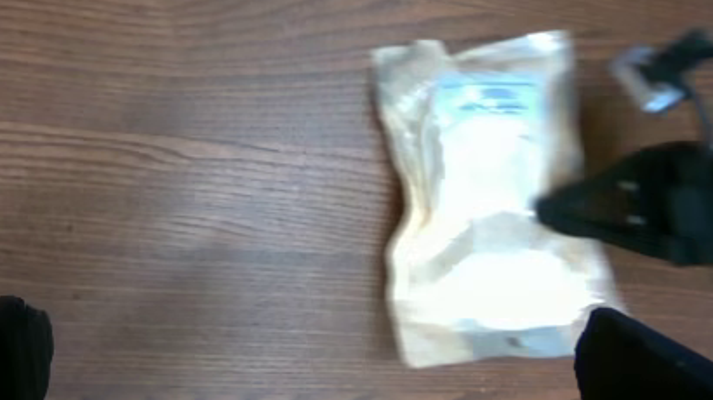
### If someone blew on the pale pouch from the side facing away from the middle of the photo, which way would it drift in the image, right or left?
left

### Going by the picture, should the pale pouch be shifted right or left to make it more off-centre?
right

